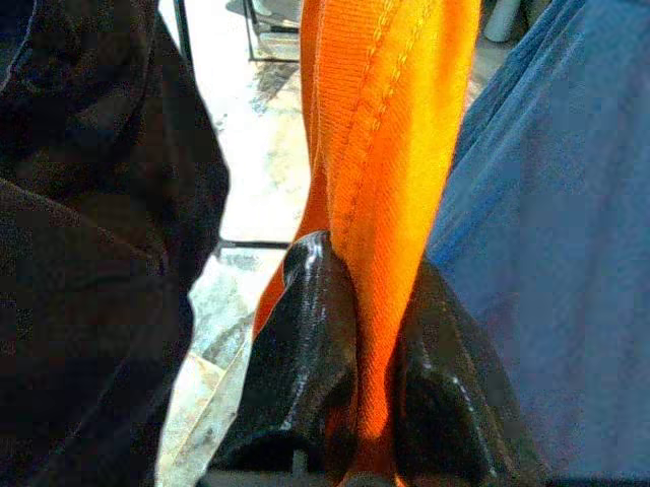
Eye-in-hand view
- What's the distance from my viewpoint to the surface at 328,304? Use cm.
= 6.4
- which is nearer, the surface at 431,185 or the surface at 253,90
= surface at 431,185
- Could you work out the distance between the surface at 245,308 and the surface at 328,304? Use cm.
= 85.2
